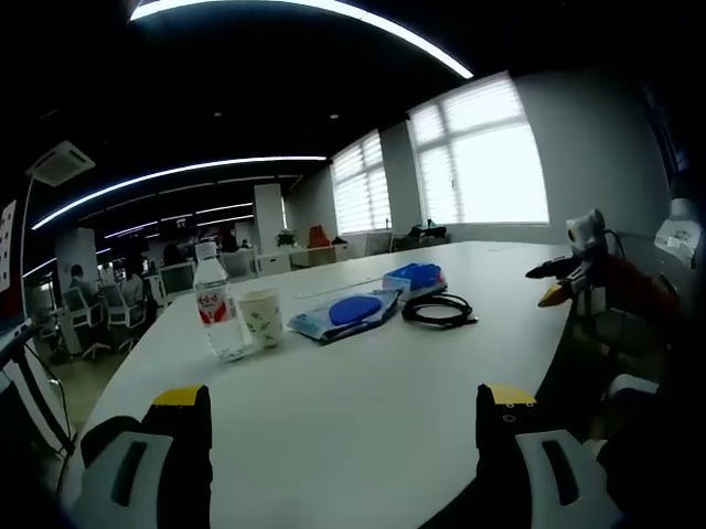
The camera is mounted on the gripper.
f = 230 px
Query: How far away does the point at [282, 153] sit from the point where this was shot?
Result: The camera is 427 cm from the point at [282, 153].
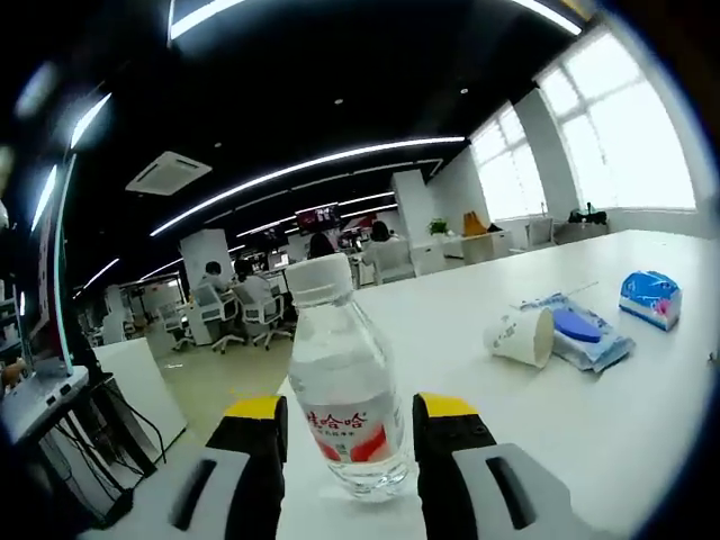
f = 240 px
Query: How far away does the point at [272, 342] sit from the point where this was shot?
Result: The camera is 281 cm from the point at [272, 342].
